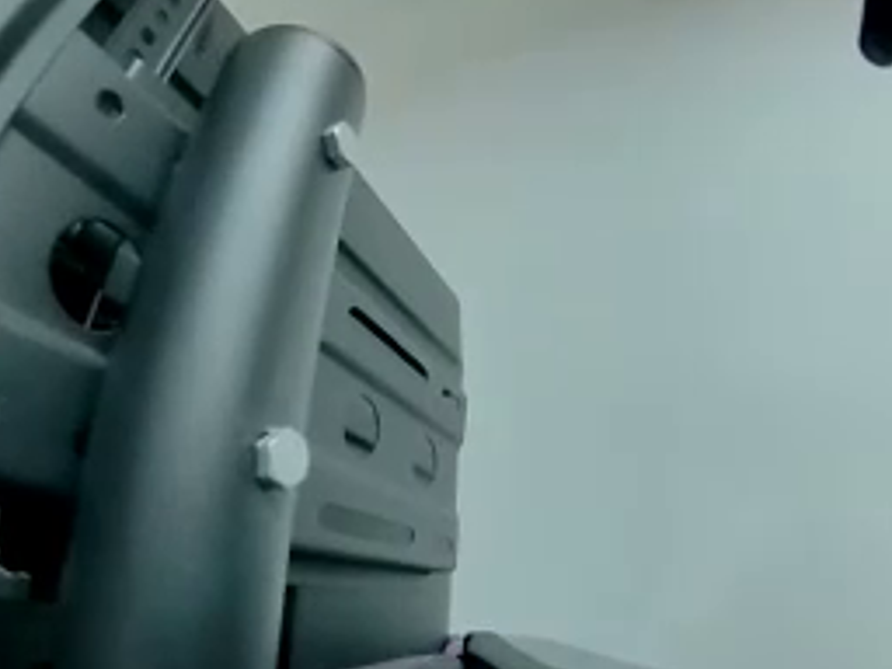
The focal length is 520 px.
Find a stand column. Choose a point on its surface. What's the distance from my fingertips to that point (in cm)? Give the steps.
Where the fingertips would meet: pixel (497, 637), depth ~ 11.0 cm
Stand column: pixel (214, 374), depth ~ 11.0 cm
Ahead = object depth - fingertip depth = 11.0 - 11.0 = 0.0 cm
Right of the fingertips ~ -6.3 cm
Down from the fingertips ~ -5.8 cm
Straight-line distance = sqrt(ahead**2 + right**2 + down**2) = sqrt(0.0**2 + (-6.3)**2 + (-5.8)**2) = 8.6 cm
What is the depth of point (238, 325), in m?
0.115
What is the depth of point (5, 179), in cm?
9.9
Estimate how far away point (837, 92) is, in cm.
73.4
